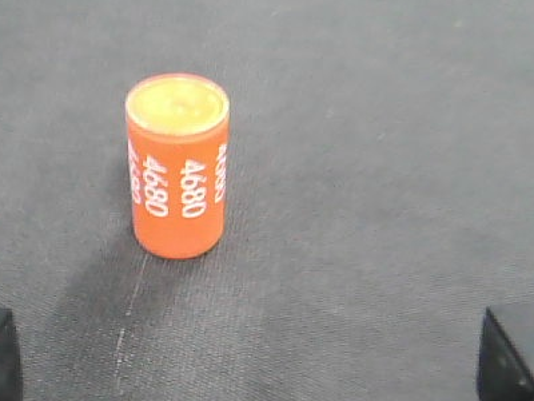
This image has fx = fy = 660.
Input: width of the orange cylinder located at column 176, row 112?
Output: Around 41 millimetres.
Input: Longest side of the orange cylinder located at column 176, row 112 — how long?
Output: Around 84 millimetres.
Input: Depth of the orange cylinder located at column 176, row 112 from the viewer?
Output: Around 274 millimetres.
